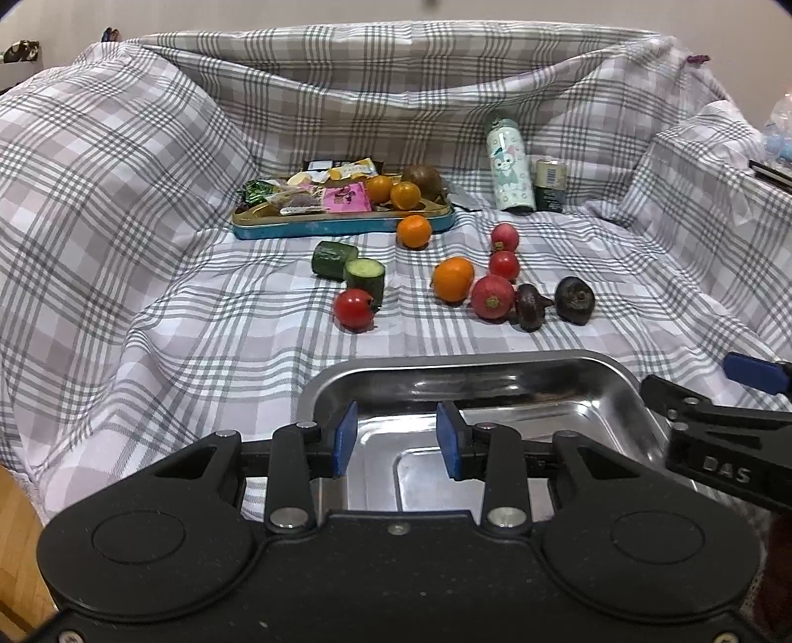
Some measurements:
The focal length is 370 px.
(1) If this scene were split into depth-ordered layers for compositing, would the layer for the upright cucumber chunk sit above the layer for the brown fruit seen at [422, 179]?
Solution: yes
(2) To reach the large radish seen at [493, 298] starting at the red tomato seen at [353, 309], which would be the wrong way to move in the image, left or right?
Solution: left
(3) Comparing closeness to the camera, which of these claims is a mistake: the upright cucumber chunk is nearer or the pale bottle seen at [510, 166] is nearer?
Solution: the pale bottle is nearer
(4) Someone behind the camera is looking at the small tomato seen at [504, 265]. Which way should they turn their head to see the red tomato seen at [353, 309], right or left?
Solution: left
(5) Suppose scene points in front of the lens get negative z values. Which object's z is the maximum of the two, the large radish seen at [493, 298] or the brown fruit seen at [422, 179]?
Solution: the large radish
